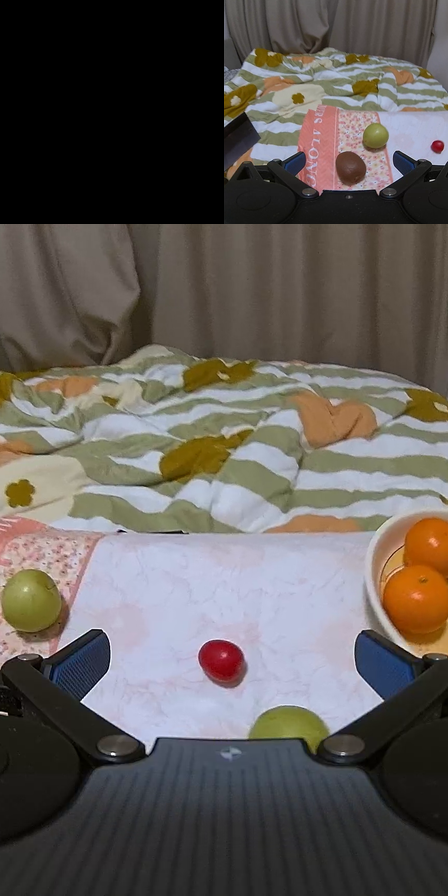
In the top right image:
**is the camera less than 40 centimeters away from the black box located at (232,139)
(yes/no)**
No

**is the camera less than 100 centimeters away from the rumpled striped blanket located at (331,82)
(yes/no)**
Yes

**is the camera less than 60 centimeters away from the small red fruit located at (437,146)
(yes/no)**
Yes

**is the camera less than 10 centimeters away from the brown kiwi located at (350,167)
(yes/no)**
No

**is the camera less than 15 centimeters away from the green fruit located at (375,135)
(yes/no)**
No

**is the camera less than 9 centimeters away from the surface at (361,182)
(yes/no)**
No

